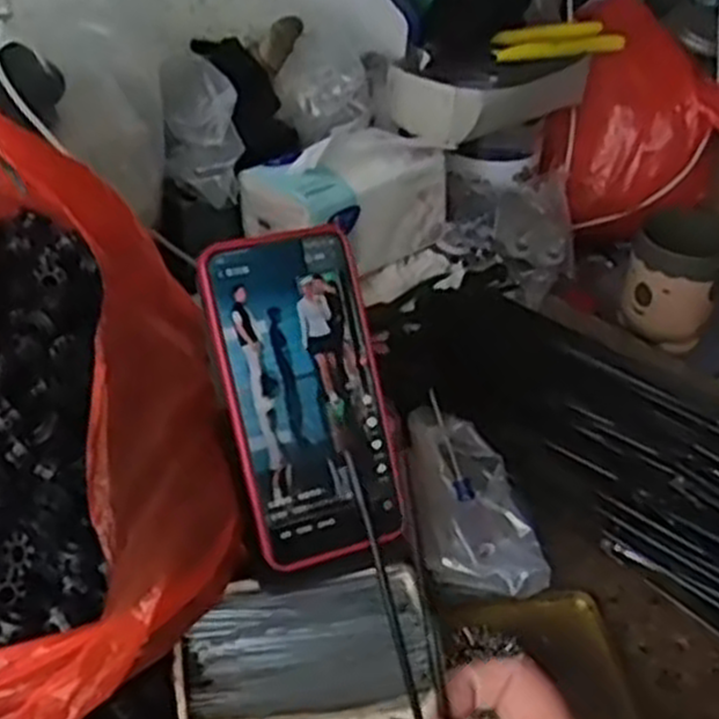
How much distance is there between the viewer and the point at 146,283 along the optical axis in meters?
0.472

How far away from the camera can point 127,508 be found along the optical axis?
0.398 meters

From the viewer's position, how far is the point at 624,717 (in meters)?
0.452

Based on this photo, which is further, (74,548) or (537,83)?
(537,83)

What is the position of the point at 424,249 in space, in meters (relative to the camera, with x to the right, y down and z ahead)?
(0.054, -0.092, 0.757)

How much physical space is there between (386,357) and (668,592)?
0.253 m

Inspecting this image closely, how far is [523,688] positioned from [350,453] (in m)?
0.177

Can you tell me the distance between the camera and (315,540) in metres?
0.454

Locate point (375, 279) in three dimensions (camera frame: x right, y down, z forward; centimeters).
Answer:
(1.3, -6.4, 72.9)

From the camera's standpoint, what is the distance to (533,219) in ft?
2.539

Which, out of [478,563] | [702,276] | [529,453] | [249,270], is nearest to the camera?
[249,270]

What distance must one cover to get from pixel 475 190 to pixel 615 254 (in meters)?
0.214

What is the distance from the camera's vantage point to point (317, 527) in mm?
454

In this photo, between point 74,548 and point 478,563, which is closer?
point 74,548

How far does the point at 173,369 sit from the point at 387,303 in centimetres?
28.5

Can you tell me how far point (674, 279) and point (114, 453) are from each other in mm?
517

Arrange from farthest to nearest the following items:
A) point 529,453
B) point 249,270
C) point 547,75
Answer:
point 547,75, point 529,453, point 249,270

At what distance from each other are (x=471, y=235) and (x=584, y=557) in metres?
0.325

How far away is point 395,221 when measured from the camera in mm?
711

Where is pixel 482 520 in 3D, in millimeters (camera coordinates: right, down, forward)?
(70, 92, 515)

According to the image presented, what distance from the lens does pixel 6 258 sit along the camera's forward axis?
0.488 m

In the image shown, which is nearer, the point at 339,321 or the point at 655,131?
the point at 339,321

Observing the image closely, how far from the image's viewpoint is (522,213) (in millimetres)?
766
